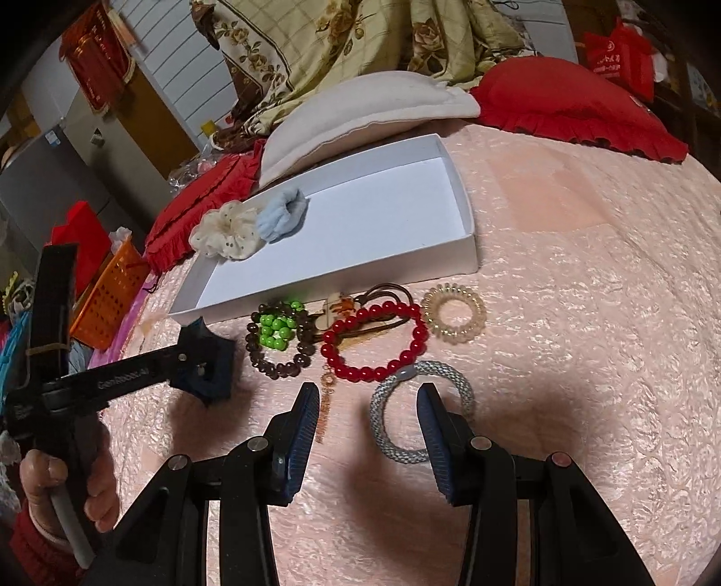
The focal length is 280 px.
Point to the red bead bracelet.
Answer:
[374, 343]

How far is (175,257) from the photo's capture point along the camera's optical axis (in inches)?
16.53

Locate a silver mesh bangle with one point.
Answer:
[378, 413]

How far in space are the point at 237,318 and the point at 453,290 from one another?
0.205 meters

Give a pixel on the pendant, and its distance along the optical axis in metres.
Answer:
[340, 307], 0.205 metres

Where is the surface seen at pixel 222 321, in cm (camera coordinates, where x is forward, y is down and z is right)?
(27.1, 0.2, -15.0)

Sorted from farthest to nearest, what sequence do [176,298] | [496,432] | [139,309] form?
[139,309] > [176,298] > [496,432]

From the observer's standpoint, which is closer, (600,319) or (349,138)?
(600,319)

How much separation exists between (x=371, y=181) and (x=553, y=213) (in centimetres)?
21.4

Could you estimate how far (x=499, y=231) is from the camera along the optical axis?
0.632 feet

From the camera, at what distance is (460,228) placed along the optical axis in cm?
21.1

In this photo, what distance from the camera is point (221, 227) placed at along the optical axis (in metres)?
0.328

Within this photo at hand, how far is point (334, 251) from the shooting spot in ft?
0.837

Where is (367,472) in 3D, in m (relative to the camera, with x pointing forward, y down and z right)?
(0.136, 0.083, 0.002)

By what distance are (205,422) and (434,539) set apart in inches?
7.89

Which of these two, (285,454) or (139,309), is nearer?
(285,454)

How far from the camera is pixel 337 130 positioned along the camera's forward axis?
0.347m

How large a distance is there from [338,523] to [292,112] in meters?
0.616

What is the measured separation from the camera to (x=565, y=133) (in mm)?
226

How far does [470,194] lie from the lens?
0.756 feet
